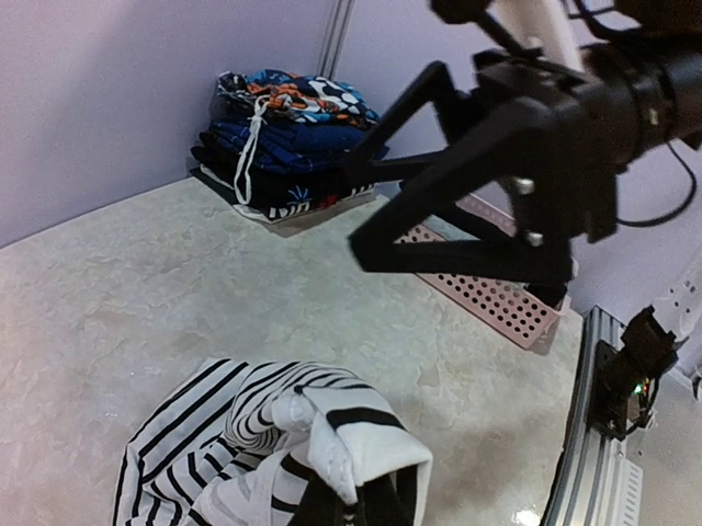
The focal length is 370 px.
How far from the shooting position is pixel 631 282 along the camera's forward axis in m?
0.564

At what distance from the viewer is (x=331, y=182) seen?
58.3 centimetres

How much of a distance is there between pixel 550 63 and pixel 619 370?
1.602 feet

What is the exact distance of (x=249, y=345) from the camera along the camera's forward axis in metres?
0.381

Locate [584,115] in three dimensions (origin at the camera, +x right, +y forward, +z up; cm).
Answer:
(7.1, 9.1, 4.3)

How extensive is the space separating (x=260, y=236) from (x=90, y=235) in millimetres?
251

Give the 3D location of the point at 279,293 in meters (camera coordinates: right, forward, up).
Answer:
(-0.085, 0.454, -0.044)

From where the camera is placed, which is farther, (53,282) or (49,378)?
(53,282)

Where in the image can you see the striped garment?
[264,433]

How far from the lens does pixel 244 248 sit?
0.502 metres

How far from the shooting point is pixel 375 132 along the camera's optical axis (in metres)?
0.185

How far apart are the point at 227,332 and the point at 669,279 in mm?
738

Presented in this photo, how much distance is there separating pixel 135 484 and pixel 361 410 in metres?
0.256

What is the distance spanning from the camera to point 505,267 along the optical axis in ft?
0.405

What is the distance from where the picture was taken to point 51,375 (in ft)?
0.896

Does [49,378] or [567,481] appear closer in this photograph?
[49,378]

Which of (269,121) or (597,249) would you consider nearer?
(269,121)

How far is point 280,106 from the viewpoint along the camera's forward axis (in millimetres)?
510
